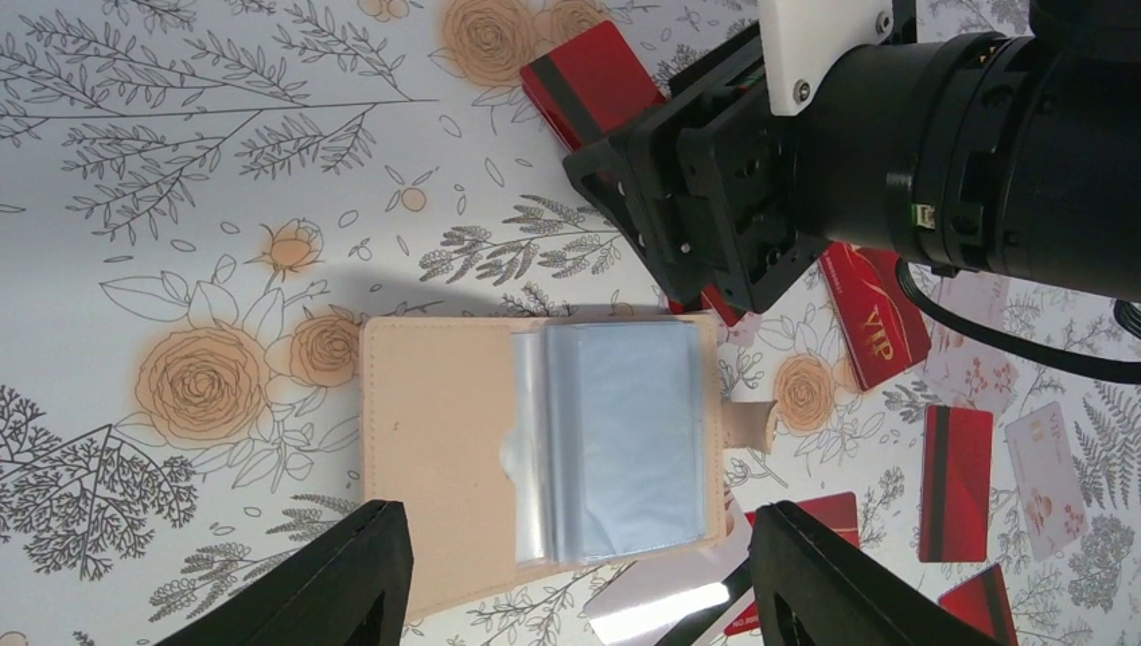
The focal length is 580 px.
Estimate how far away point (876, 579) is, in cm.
6.4
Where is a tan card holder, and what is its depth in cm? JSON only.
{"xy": [437, 362], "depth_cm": 20.7}
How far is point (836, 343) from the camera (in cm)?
30.0
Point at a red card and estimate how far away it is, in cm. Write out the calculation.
Pixel: (961, 427)
Opposite edges: (951, 562), (960, 408)
Size in the image = √((960 - 951)² + (562 - 408)²) = 154 px
True size ≈ 8.5 cm
Distance from the camera = focal length · true size / size in the image = 580 · 8.5 / 154 = 32.0 cm
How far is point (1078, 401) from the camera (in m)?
0.369
